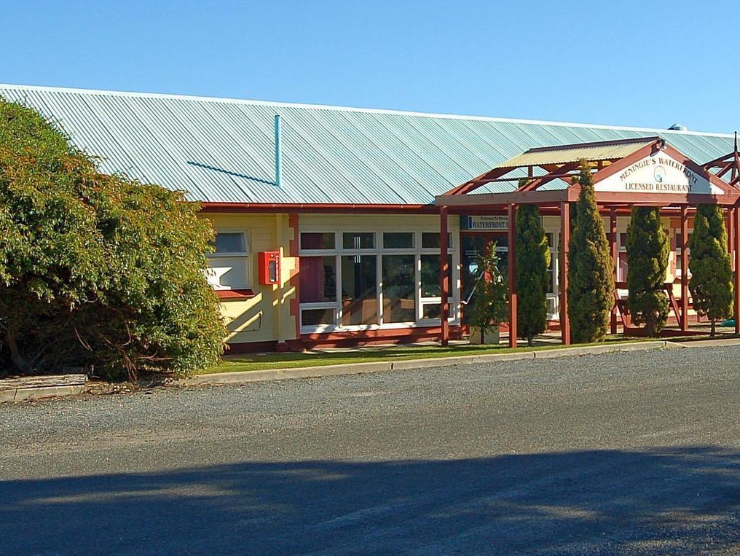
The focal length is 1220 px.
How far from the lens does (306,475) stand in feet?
32.2

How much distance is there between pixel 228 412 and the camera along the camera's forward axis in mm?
14078

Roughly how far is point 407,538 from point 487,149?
21396mm

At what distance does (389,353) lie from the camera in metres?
21.2

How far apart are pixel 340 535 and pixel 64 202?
9.05m

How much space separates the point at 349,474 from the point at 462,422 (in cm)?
299

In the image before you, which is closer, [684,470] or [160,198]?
[684,470]

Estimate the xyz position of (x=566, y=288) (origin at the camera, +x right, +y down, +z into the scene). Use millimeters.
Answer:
(3621, 190, 22316)

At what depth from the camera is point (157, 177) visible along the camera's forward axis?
2201cm

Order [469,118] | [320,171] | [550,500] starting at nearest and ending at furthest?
1. [550,500]
2. [320,171]
3. [469,118]

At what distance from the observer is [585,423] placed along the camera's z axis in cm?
1218

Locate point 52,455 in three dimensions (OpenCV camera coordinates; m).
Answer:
(-2.86, 1.60, 11.43)

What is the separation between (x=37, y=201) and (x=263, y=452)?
5862mm

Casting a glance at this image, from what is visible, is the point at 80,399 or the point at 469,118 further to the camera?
the point at 469,118

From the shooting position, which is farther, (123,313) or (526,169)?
(526,169)

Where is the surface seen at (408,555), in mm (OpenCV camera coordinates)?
(226, 1616, 7147)

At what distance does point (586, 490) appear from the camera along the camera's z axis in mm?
8797

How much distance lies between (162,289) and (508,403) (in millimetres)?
5205

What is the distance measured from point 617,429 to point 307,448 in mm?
2977

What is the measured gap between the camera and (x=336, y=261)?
23.1 metres

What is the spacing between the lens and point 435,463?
1012 cm

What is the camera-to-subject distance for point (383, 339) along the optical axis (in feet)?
77.2

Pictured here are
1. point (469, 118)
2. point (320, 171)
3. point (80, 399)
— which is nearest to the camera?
point (80, 399)
